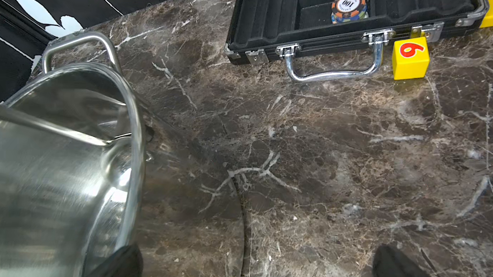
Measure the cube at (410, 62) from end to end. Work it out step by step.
True size ≈ 3.7 cm
Edges: (408, 39), (412, 78)
Size in the image = √((412 - 408)² + (78 - 39)²) = 39 px
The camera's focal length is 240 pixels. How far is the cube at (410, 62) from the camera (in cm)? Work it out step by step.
Depth = focal length · true size / size in the image = 240 · 3.7 / 39 = 22.8 cm
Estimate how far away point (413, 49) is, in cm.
23.4
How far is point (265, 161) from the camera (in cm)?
27.9
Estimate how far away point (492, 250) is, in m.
0.183
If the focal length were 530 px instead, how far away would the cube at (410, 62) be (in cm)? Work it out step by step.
Depth = focal length · true size / size in the image = 530 · 3.7 / 39 = 50.3 cm
